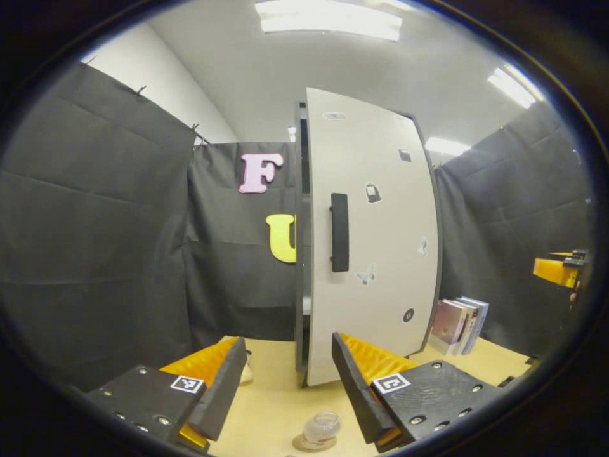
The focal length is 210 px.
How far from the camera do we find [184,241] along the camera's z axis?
1016mm

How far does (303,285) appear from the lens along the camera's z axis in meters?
0.451

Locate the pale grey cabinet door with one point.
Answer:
(371, 235)

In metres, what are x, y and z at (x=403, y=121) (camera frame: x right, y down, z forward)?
(0.297, -0.351, 0.464)

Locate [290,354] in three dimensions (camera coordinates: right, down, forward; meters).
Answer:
(-0.041, 0.571, 0.665)

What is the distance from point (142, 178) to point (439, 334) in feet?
5.152

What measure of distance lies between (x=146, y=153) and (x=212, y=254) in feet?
2.393

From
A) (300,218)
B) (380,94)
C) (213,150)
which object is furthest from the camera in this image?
(380,94)

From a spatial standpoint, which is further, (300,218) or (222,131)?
(222,131)

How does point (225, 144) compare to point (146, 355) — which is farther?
point (225, 144)

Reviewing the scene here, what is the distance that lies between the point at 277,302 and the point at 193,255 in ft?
1.804

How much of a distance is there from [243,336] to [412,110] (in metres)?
3.202

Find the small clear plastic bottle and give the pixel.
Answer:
[320, 428]

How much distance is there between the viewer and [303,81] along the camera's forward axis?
5.737ft

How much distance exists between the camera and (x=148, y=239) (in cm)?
74.4

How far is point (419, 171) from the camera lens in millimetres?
449

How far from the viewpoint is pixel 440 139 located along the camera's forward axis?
2.405m

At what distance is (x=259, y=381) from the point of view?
461 millimetres

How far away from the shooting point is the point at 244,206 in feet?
3.786
